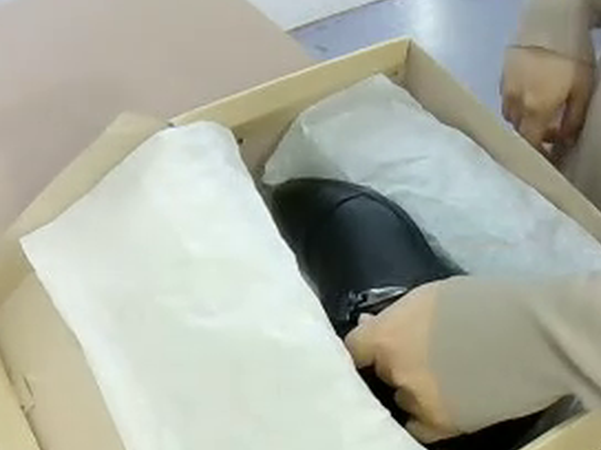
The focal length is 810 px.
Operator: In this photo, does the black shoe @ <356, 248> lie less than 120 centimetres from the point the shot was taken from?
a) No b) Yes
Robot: b
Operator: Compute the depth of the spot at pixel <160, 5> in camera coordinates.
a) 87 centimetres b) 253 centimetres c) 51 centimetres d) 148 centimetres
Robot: a
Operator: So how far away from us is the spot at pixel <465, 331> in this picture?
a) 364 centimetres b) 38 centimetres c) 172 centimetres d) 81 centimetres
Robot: b
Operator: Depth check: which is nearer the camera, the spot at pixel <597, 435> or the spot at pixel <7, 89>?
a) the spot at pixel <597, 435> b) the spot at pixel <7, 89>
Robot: a
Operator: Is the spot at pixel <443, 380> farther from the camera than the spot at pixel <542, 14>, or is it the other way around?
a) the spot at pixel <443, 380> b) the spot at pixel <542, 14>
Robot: b
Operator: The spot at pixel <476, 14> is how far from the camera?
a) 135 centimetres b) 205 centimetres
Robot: b
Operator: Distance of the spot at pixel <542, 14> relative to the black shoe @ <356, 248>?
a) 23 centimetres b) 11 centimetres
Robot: a
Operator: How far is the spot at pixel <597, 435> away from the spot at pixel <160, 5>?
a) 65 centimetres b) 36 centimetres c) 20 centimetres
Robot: a
